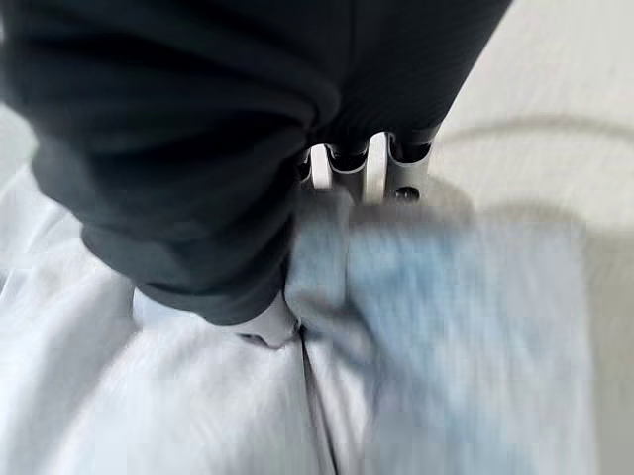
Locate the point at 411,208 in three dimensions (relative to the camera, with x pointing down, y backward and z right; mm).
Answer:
(-20, -138, 48)

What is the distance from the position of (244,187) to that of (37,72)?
33 mm

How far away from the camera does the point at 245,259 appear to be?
0.076m

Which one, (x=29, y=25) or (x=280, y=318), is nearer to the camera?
(x=29, y=25)

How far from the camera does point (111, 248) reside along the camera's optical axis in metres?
0.061

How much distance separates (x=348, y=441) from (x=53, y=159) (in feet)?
0.395

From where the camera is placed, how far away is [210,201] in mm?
58

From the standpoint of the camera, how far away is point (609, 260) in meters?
0.119

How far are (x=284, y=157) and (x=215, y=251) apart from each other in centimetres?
2.5

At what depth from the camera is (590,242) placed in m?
0.123

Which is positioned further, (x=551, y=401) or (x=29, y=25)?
(x=551, y=401)

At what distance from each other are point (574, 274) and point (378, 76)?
0.114 metres

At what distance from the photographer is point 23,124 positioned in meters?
0.265

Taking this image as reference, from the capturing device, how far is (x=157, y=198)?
53 millimetres

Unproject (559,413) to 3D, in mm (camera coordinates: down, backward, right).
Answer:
(58, -112, 93)

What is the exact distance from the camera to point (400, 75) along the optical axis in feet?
0.229

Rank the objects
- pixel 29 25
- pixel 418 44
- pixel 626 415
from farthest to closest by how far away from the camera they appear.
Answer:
pixel 626 415 → pixel 418 44 → pixel 29 25

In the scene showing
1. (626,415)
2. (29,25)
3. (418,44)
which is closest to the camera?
(29,25)

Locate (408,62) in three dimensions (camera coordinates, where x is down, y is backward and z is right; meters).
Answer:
(-0.040, -0.066, 0.023)

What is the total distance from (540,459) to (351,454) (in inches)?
2.55

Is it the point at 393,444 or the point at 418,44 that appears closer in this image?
the point at 418,44

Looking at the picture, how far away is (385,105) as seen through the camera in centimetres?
8.1

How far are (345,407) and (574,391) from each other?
0.272 ft
